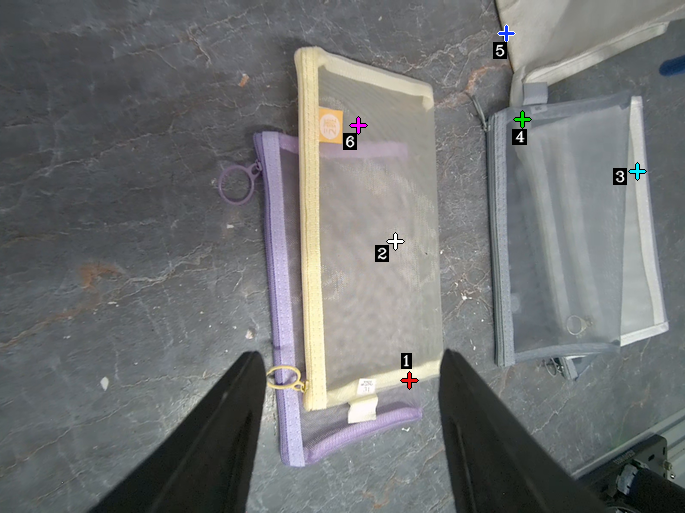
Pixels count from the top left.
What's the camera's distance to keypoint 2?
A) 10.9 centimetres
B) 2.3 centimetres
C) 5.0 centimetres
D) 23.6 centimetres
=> D
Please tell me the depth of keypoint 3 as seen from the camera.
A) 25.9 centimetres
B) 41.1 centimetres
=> A
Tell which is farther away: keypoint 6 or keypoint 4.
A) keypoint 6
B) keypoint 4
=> B
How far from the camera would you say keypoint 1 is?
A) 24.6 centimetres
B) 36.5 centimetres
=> A
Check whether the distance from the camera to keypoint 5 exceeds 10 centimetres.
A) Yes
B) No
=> A
